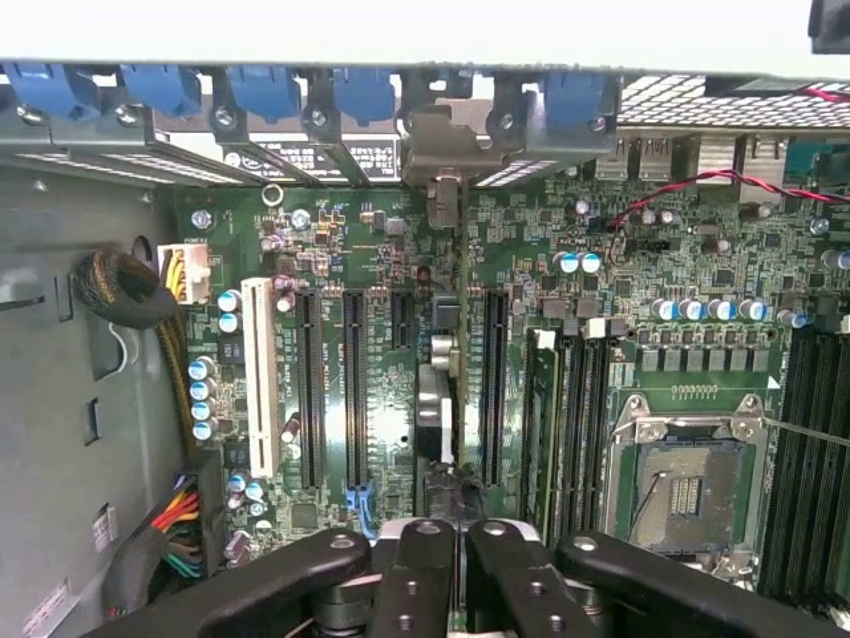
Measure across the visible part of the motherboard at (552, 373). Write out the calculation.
Physical span ≈ 27.2 cm
Opposite edges: (191, 358), (785, 384)
Apparent span = √((785 - 191)² + (384 - 358)²) = 595 px
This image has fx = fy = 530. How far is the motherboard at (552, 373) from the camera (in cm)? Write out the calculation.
Distance from the camera = focal length · physical span / apparent span = 530 · 27.2 / 595 = 24.2 cm
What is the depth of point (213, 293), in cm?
22.4
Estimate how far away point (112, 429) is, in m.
0.184
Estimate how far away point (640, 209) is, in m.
0.222
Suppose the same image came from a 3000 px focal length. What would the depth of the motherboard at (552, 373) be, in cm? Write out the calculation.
Distance from the camera = focal length · physical span / apparent span = 3000 · 27.2 / 595 = 137.1 cm
